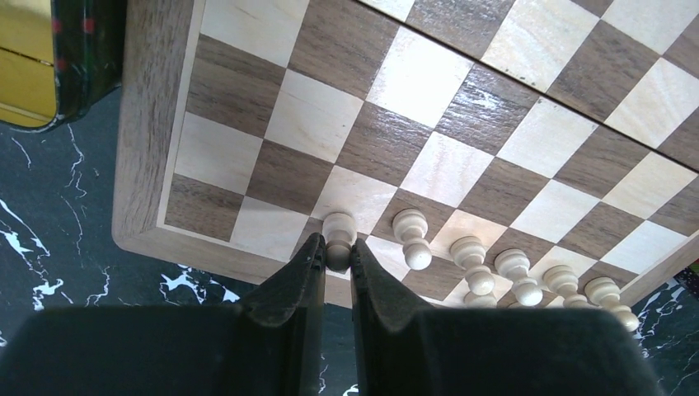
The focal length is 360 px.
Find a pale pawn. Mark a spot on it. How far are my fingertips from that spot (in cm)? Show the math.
Where the fingertips would meet: pixel (337, 244), depth ≈ 14.9 cm
Pale pawn: pixel (466, 251), depth ≈ 17.0 cm
Ahead = object depth − fingertip depth = 17.0 − 14.9 = 2.1 cm
Right of the fingertips ≈ 6.2 cm
Down from the fingertips ≈ 0.6 cm
Total distance = √(ahead² + right² + down²) = √(2.1² + 6.2² + 0.6²) = 6.6 cm
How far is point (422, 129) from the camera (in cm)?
14.1
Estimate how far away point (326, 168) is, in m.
0.150
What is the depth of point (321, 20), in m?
0.117
